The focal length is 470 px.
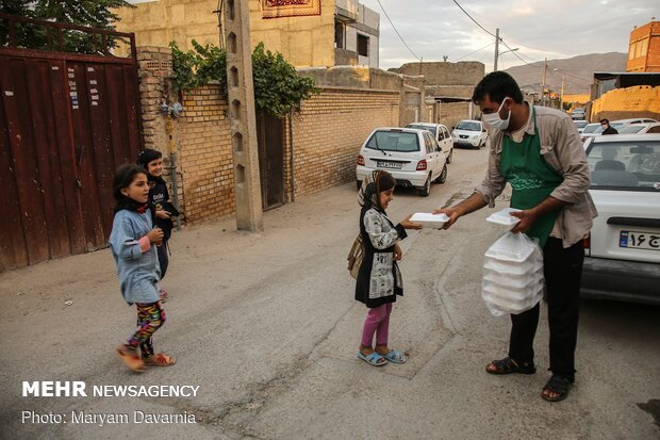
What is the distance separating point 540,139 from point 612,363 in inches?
75.9

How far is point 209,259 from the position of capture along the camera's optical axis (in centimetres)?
645

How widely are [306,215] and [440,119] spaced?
23.7m

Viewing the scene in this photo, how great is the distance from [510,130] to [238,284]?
353 centimetres

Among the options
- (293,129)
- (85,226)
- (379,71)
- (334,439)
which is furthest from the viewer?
(379,71)

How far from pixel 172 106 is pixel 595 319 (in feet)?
20.4

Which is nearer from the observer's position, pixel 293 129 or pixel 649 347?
pixel 649 347

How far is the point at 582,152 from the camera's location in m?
2.87

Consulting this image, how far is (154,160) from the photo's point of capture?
457 cm

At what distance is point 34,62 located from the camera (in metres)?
5.70

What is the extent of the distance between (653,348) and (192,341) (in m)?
3.81

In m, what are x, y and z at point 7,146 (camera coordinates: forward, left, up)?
(5.52, 3.76, 0.86)

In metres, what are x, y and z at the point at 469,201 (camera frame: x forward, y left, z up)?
(3.39, -1.00, 0.13)

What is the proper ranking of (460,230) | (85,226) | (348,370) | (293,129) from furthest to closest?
1. (293,129)
2. (460,230)
3. (85,226)
4. (348,370)

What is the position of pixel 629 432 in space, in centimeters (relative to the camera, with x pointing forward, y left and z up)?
(283, -179, -127)

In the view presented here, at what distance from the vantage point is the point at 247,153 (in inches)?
295

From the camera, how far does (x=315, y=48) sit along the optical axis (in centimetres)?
2370

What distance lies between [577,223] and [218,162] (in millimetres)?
6586

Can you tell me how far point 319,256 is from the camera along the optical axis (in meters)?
6.63

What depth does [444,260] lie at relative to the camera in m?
6.43

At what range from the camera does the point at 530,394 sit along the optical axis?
3234 mm

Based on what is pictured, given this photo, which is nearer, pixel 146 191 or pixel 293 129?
pixel 146 191

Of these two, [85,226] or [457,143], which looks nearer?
[85,226]
